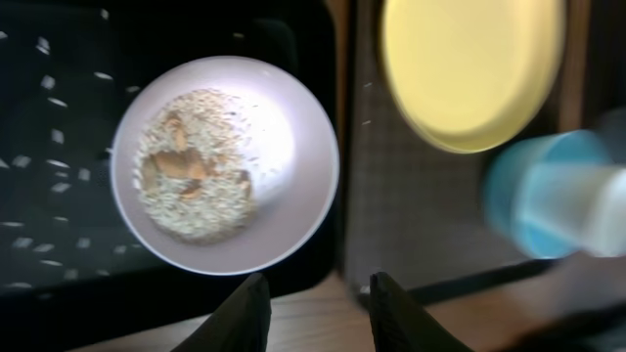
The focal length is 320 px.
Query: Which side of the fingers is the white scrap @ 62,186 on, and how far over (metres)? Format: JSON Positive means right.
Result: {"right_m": -0.145}
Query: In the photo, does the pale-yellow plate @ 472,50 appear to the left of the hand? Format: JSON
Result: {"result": false}
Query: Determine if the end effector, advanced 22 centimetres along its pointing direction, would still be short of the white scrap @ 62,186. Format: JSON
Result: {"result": false}
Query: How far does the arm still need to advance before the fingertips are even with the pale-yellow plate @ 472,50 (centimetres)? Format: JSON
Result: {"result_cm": 22.3}
